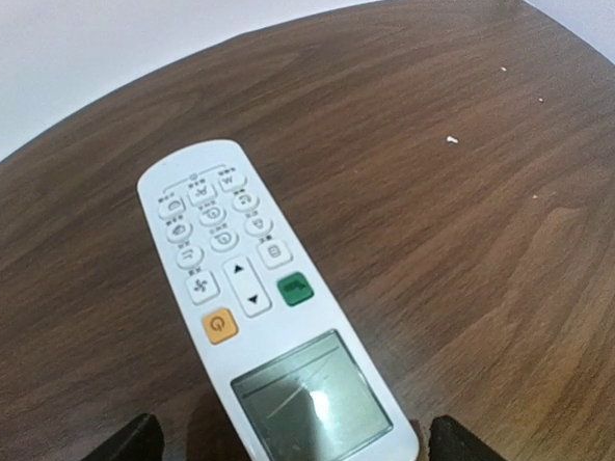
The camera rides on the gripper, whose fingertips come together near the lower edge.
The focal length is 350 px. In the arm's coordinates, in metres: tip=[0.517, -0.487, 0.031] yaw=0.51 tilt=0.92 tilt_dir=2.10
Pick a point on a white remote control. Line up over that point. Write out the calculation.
White remote control: at (322, 428)
Where the gripper would land: (295, 438)
Gap right in the image ≈ 0.008 m
Gap up in the image ≈ 0.004 m
Image right, in the arm's axes = (cos(yaw), sin(yaw)) = (cos(0.51), sin(0.51)) = (0.873, 0.488)
Image up, in the arm's axes = (-sin(yaw), cos(yaw)) = (-0.488, 0.873)
Move = gap right · image right + gap up · image up = 0.008 · (0.873, 0.488) + 0.004 · (-0.488, 0.873) = (0.005, 0.007) m
Target = tip + move = (0.517, -0.487) + (0.005, 0.007) = (0.522, -0.480) m
Length of the move = √(0.005² + 0.007²) = 0.009 m
Lined up already (within 0.02 m)? 0.009 < 0.02, so yes
